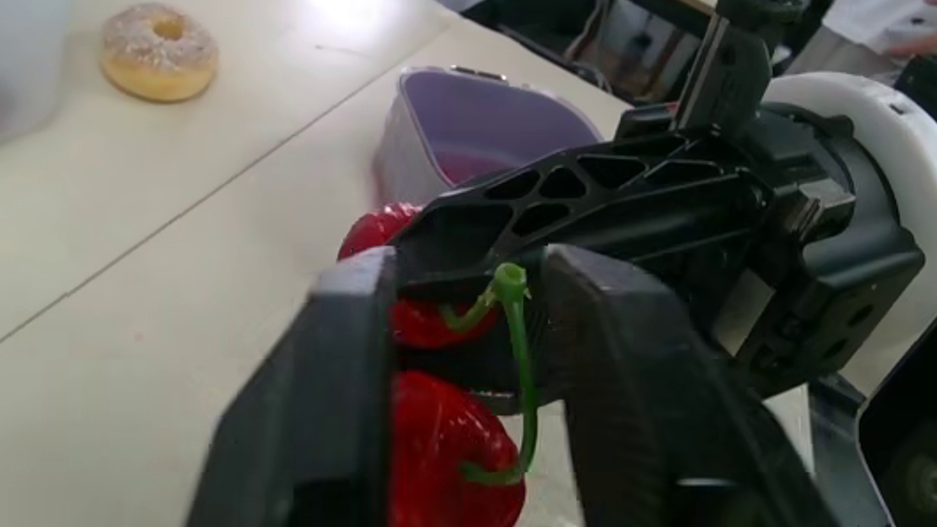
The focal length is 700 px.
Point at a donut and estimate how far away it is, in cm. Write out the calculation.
Position in the image: (156, 53)
Edges: (101, 53), (216, 53)
Size in the image = 216 - 101 = 115 px
True size ≈ 7.3 cm
Depth = focal length × true size / size in the image = 700 × 7.3 / 115 = 44.4 cm
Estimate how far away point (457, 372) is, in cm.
11.4
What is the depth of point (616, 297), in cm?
7.6
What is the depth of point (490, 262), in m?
0.105
